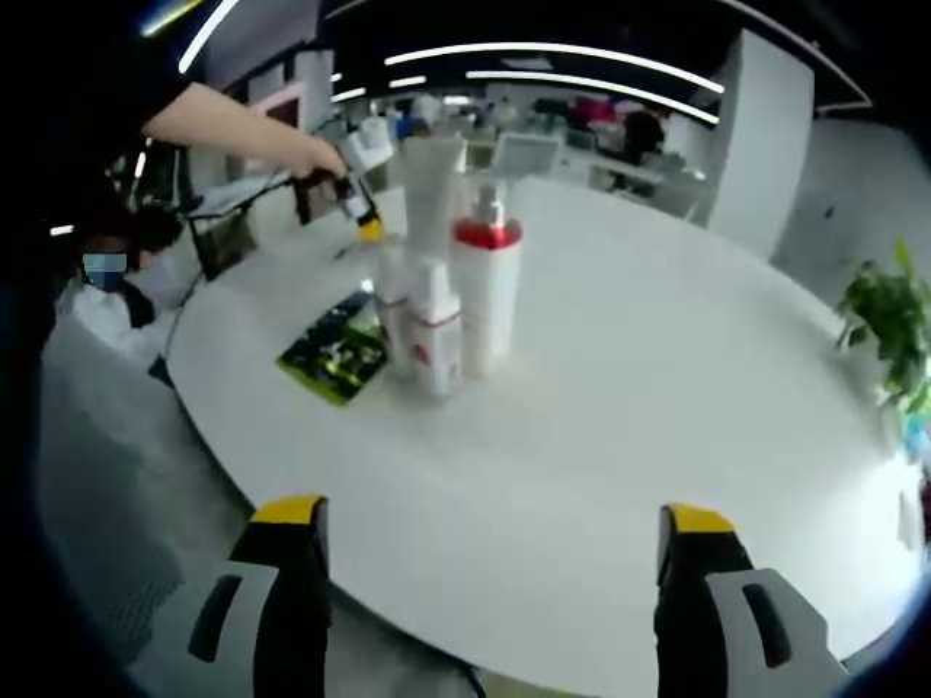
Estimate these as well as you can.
Width of the small white bottle at column 434, row 304 please. My estimate is 1.3 inches.
